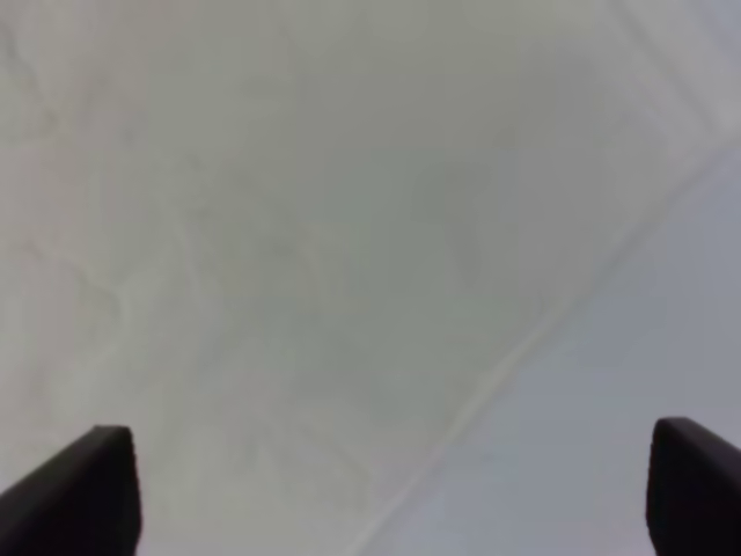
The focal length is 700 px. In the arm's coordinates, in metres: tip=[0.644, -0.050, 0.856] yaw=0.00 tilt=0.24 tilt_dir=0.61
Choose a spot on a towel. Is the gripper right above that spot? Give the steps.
Towel: pixel (279, 232)
Going straight down, the gripper lands at: (304, 288)
Gap right in the picture ≈ -0.008 m
Gap up in the picture ≈ 0.018 m
Picture right, in the arm's axes = (cos(yaw), sin(yaw)) = (cos(0.00), sin(0.00)) = (1.000, 0.000)
Picture up, in the arm's axes = (-sin(yaw), cos(yaw)) = (0.000, 1.000)
Move = gap right × picture right + gap up × picture up = -0.008 × (1.000, 0.000) + 0.018 × (0.000, 1.000) = (-0.008, 0.018) m
Target = tip + move = (0.644, -0.050) + (-0.008, 0.018) = (0.636, -0.032) m
Length of the move = √((-0.008)² + 0.018²) = 0.01970 m
Lined up (within 0.02 m)? 0.01970 < 0.02, so yes
